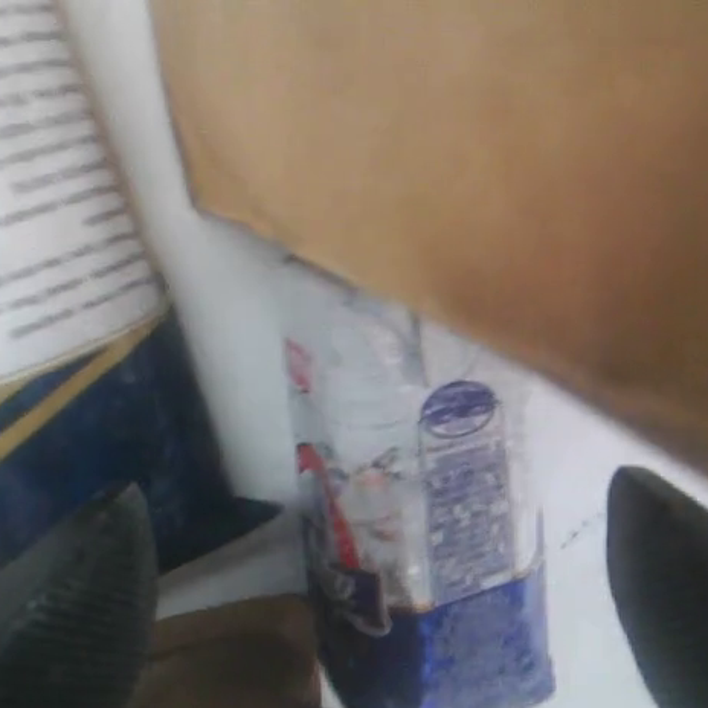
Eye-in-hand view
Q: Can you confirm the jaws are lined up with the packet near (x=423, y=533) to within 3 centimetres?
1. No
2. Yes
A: 2. Yes
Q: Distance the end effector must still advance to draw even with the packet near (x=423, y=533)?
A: 2.1 centimetres
